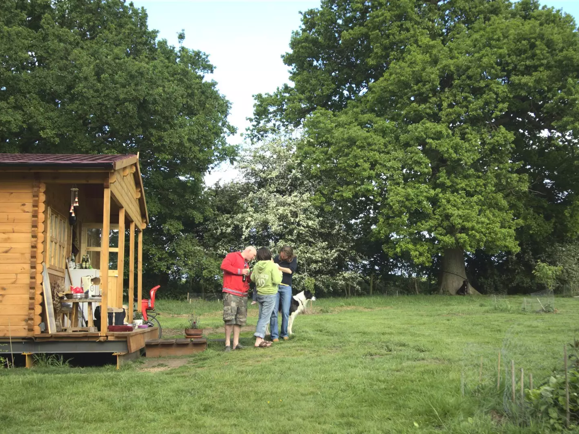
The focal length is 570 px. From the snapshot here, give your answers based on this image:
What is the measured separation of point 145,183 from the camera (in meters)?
24.2

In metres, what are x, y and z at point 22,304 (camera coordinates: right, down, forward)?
(-3.98, 1.31, 8.42)

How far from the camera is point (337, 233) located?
25647 millimetres

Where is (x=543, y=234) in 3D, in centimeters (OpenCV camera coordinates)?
(1045, 73, 2359)

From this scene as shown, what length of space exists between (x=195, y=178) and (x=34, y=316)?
1624 cm

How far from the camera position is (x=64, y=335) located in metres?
8.24

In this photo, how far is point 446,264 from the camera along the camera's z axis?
24.5m

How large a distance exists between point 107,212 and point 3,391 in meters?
3.08

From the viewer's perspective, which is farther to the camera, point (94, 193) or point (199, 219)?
point (199, 219)

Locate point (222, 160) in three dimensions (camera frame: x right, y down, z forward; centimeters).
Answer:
(-312, -263, 2641)

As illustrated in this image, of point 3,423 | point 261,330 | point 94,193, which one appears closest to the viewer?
point 3,423

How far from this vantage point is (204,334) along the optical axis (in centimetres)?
1218

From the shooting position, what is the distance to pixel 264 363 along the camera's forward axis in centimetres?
781

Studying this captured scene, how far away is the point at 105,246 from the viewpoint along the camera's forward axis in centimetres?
879

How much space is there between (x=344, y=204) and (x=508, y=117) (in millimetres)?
7623

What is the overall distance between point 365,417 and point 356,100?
2251 centimetres

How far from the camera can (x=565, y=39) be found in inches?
834

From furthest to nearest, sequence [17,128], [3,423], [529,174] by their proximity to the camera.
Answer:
[529,174] > [17,128] > [3,423]

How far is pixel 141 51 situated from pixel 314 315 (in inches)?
600

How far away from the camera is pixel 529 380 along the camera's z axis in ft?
15.1

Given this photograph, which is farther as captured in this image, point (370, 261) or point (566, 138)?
point (370, 261)

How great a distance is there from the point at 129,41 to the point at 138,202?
1459 centimetres

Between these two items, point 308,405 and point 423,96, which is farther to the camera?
point 423,96
